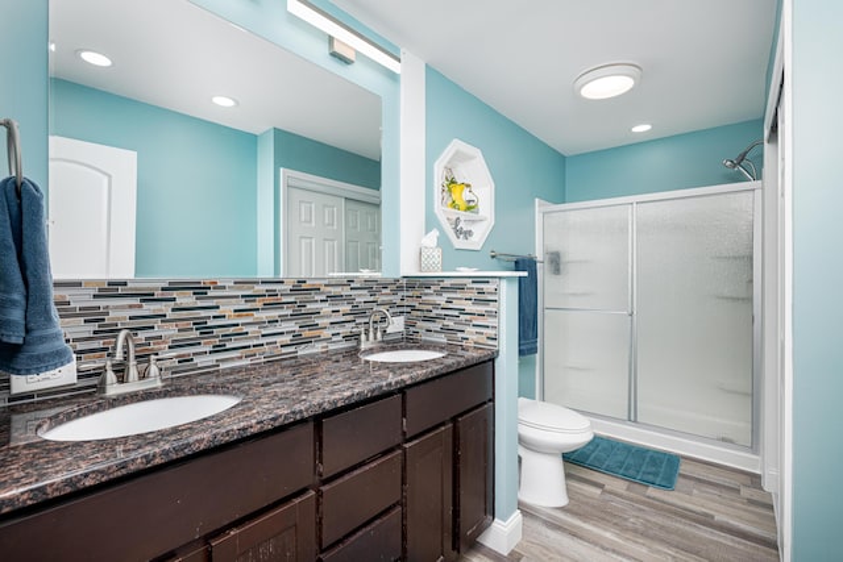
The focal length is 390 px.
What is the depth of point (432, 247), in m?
2.07
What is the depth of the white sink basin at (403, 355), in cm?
180.9
